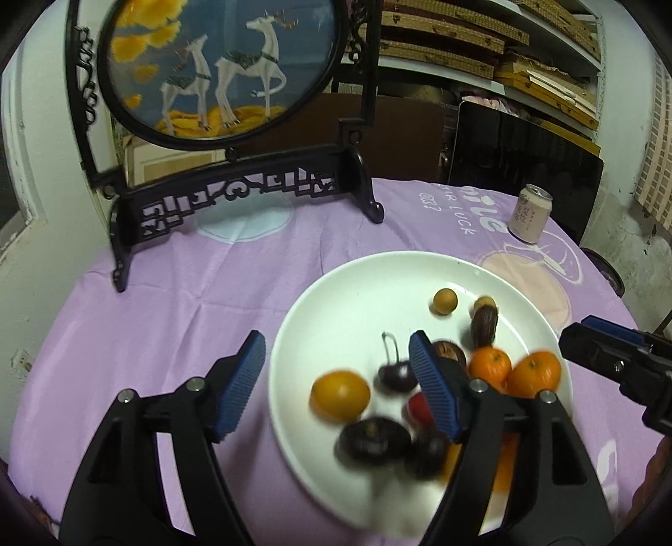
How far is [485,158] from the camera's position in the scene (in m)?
0.85

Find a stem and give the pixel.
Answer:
(397,348)

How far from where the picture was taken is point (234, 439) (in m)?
0.14

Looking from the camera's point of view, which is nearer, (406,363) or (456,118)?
(406,363)

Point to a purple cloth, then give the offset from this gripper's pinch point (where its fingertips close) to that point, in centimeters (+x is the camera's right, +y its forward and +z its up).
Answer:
[181, 294], offset (-16.6, 11.0, 0.5)

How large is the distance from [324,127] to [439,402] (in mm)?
1029

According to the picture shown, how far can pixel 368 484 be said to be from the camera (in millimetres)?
118

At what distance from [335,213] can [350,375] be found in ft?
0.91

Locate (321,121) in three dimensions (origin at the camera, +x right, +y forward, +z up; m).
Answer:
(-0.058, 0.898, 0.566)

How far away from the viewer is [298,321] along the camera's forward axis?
7.54 inches

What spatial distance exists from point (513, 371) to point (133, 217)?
0.45m

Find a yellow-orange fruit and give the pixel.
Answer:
(340,401)

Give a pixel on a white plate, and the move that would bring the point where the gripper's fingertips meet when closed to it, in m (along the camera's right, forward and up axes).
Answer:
(336, 294), offset (0.000, 0.094, 0.010)

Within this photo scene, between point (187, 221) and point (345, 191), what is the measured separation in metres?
0.26

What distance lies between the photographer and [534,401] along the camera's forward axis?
6.1 cm

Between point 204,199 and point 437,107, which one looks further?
point 437,107

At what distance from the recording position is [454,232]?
1.184 ft

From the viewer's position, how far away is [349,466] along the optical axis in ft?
0.42

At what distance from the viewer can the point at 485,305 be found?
201mm

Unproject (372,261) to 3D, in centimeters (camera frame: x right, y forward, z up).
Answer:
(3.5, 24.7, 0.5)

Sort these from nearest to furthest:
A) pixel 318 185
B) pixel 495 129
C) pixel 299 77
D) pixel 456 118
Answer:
pixel 299 77
pixel 318 185
pixel 495 129
pixel 456 118
